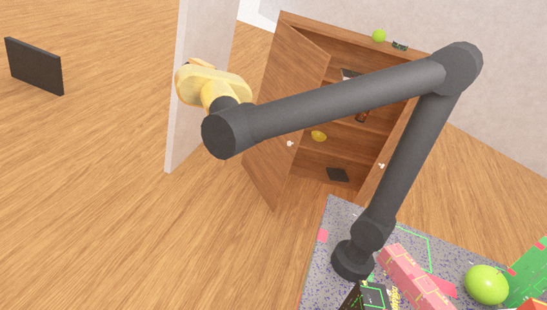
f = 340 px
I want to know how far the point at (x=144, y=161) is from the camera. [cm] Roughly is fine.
around 198 cm
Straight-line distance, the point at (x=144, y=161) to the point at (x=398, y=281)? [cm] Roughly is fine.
around 168 cm
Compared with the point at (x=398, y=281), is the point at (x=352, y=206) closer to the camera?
no
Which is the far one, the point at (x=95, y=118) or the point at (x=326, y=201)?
the point at (x=95, y=118)
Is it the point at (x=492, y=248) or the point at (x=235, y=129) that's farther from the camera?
the point at (x=492, y=248)
